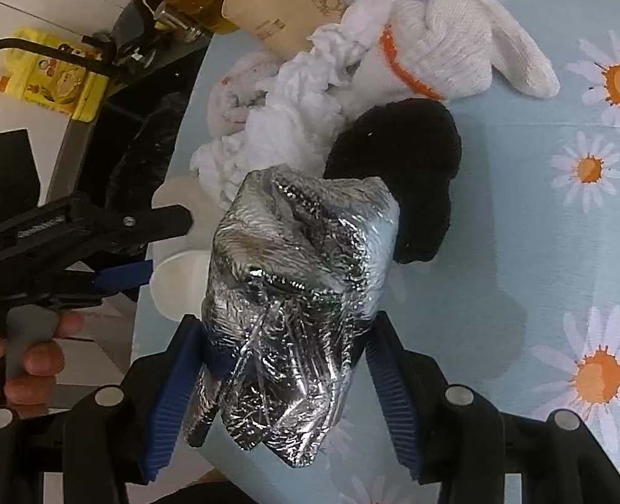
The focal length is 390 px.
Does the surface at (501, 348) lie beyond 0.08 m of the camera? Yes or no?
yes
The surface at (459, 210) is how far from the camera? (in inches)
7.1 in
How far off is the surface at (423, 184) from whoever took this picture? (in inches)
6.1 in
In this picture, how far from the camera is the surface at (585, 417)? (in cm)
12.2 cm
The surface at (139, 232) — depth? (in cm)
17.9 cm
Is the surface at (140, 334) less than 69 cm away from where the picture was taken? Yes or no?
yes
